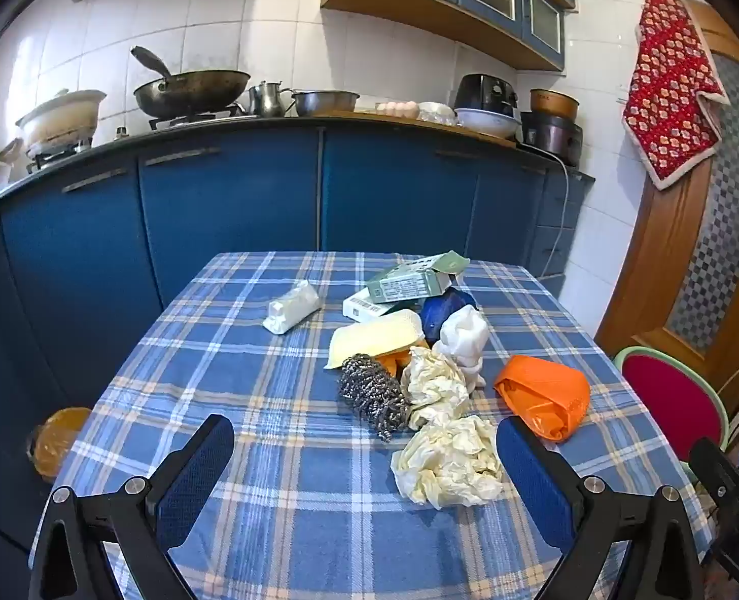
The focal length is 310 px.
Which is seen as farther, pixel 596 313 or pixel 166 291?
pixel 596 313

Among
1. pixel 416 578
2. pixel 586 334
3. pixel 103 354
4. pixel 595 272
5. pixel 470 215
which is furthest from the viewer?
pixel 595 272

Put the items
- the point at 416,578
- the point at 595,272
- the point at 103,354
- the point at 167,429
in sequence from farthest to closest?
the point at 595,272
the point at 103,354
the point at 167,429
the point at 416,578

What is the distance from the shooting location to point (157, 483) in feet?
0.187

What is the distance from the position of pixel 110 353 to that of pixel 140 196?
371mm

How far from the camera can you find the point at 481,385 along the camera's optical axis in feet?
0.852

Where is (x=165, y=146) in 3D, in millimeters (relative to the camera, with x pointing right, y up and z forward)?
(-384, 302, 450)

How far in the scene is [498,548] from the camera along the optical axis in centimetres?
13.5

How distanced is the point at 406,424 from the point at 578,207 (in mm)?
1446

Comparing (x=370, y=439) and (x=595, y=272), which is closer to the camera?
(x=370, y=439)

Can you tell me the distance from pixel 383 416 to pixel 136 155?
618mm

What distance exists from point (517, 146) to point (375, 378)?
1.094 meters

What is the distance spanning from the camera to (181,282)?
0.587 meters

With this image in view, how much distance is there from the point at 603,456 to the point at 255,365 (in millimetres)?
327

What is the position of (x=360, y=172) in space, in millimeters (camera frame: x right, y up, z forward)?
(-20, 291, 670)

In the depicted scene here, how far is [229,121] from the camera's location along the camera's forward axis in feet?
1.602

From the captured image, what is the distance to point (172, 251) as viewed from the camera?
55.0 centimetres

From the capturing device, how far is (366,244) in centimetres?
76.9

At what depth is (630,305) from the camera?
1007 mm

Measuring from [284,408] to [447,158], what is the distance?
75.0 centimetres

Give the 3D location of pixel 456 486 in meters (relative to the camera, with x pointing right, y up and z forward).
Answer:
(0.050, -0.105, 0.151)

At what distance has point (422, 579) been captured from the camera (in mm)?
121

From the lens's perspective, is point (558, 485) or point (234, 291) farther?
point (234, 291)
